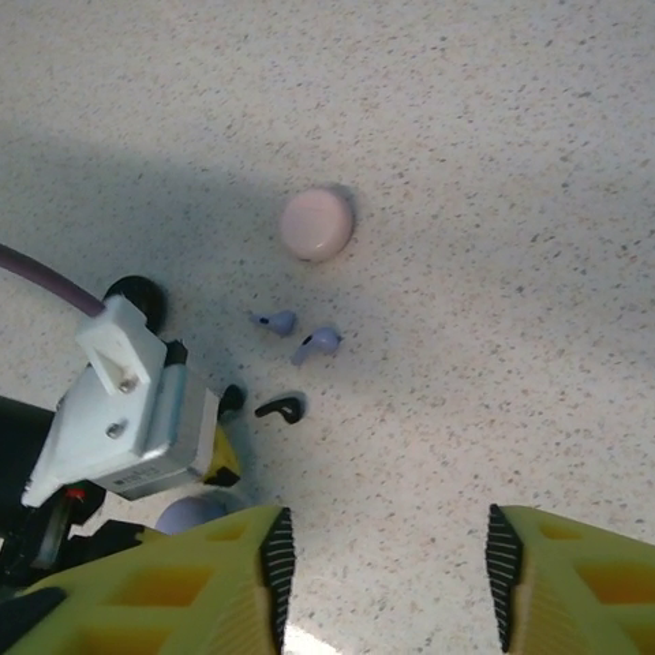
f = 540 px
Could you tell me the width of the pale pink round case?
Around 4.9 cm.
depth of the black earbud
Around 32.1 cm.
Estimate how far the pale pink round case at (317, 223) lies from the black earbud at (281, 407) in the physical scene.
Around 11.6 cm.
